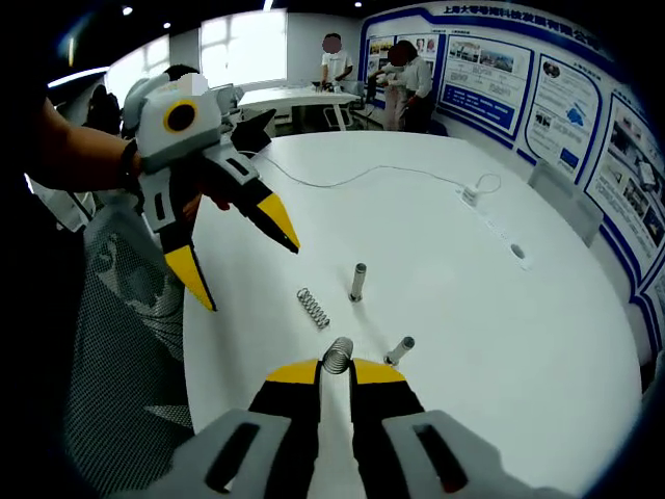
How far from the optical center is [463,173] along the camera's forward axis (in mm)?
571

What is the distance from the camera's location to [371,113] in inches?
137.16

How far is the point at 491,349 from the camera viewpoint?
0.704 feet

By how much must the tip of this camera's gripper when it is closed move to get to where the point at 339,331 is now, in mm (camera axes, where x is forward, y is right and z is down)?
(111, -1, 21)

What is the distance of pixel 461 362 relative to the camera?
20.8cm

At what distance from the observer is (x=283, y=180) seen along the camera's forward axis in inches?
17.87

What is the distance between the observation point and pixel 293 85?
2878mm

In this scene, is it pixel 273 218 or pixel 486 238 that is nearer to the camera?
pixel 273 218

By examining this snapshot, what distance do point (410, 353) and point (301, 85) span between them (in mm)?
3999

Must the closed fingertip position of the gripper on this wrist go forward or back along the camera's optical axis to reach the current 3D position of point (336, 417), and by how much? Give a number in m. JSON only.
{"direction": "forward", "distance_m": 0.046}

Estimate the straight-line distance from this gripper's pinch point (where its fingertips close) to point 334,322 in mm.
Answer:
119

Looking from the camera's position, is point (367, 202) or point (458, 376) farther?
point (367, 202)

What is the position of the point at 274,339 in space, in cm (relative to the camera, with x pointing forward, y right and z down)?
(22.4, -6.8, 9.2)

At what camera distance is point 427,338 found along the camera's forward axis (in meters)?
0.231

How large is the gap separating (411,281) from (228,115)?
2816mm

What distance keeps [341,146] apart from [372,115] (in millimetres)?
3755

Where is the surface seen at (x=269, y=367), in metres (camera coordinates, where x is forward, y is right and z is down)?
(0.202, -0.070, 0.116)

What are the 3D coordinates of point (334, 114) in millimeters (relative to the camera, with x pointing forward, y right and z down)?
(2100, -27, -1599)

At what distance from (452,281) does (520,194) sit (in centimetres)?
59.8

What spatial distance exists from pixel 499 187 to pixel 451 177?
0.681ft

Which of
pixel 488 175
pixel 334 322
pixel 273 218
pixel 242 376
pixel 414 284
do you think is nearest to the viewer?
pixel 273 218

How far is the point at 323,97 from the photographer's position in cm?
170.0

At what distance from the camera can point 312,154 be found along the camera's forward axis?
561 millimetres

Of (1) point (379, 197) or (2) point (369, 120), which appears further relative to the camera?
(2) point (369, 120)

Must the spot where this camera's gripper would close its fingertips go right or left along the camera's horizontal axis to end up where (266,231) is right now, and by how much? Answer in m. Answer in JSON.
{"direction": "left", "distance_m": 0.060}

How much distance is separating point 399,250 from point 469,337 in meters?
0.165

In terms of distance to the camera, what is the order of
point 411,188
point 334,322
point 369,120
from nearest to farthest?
point 334,322 < point 411,188 < point 369,120
